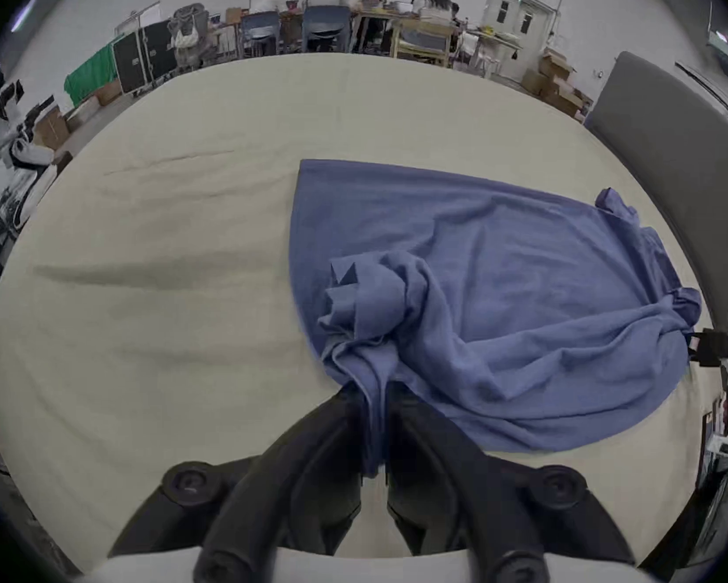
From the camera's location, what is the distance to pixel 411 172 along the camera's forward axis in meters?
0.25

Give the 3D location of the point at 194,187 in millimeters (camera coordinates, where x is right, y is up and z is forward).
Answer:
(-203, 120, 237)

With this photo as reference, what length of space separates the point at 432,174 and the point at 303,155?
15.9 cm

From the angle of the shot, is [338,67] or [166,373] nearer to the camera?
[166,373]

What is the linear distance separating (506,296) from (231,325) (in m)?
0.22

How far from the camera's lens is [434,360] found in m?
0.13

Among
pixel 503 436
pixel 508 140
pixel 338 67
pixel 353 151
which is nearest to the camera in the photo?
pixel 503 436

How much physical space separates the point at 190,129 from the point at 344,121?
0.29 metres

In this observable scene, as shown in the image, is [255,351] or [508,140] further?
[508,140]

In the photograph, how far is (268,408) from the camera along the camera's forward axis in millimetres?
144

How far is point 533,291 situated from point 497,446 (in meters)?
0.14

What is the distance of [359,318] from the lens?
5.05 inches

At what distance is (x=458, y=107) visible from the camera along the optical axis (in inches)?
16.47

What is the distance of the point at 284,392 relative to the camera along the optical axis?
0.15 m

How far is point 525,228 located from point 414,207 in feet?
0.46

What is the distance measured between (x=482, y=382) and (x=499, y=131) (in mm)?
490

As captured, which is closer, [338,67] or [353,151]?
[353,151]

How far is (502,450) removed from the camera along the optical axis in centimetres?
12.7

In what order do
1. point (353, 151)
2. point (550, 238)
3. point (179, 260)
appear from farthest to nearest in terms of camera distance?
point (353, 151) > point (550, 238) > point (179, 260)

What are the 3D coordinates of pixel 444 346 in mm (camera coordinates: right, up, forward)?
(44, -31, 131)

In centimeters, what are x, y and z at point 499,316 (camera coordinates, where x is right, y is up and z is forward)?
(11.0, -2.2, 18.5)

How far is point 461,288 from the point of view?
19.2 cm

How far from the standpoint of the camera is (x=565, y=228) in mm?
219
